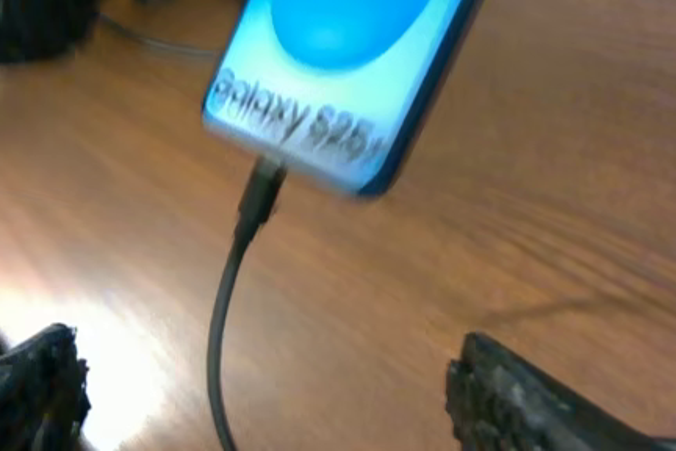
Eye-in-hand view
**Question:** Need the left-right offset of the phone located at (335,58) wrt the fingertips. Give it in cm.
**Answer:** Something like 1.8 cm to the right.

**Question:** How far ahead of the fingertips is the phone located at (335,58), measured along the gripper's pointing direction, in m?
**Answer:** I'd say 0.073 m.

